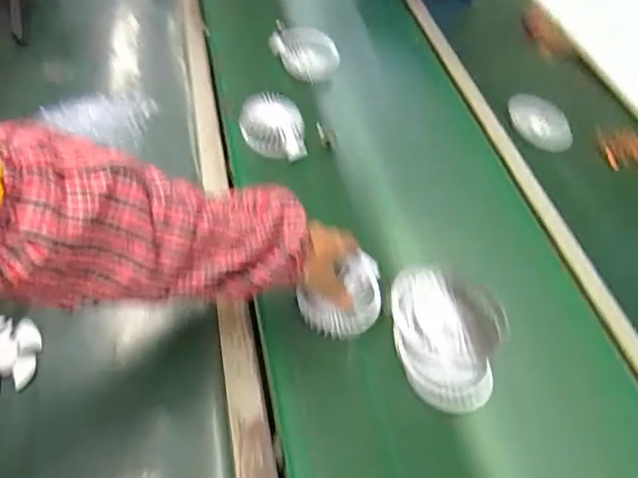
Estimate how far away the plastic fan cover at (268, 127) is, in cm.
74.3
